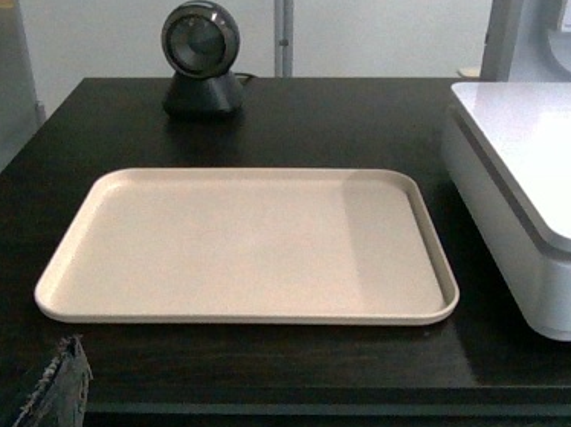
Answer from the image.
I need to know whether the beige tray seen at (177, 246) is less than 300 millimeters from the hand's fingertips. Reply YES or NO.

NO

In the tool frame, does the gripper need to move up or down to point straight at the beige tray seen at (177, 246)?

down

